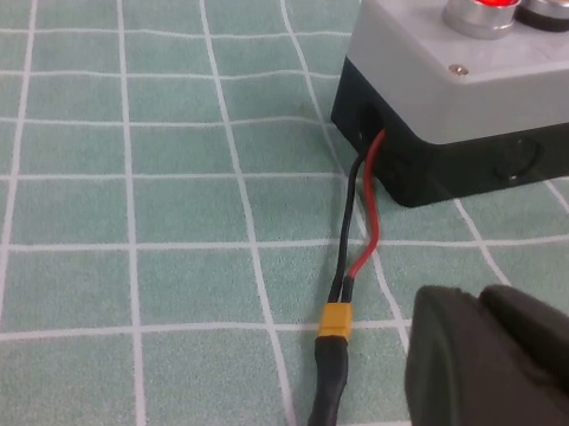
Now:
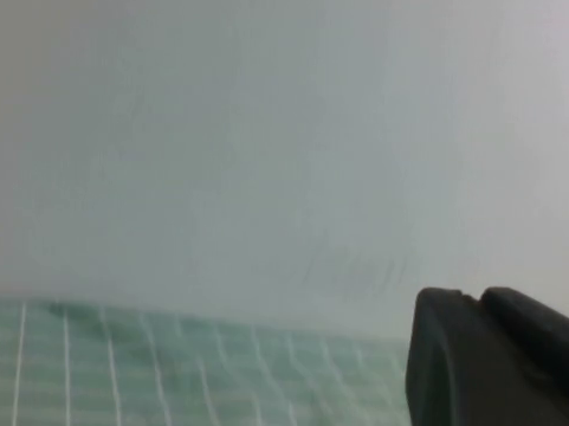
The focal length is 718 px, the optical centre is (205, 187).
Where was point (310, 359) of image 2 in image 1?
out of view
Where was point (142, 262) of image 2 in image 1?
out of view
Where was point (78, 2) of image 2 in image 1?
out of view
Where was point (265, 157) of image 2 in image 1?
out of view
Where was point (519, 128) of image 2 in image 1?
out of view
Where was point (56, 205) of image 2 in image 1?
out of view
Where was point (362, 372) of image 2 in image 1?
out of view
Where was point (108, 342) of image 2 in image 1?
out of view
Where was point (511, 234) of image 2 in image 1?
out of view
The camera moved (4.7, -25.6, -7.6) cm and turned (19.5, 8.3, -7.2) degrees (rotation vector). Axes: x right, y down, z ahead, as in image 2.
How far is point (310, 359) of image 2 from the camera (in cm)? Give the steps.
In image 1: out of view, so can't triangulate
Depth by eye ≈ 71.4 cm
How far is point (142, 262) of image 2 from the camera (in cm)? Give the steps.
In image 1: out of view, so can't triangulate
Depth by eye ≈ 71.8 cm
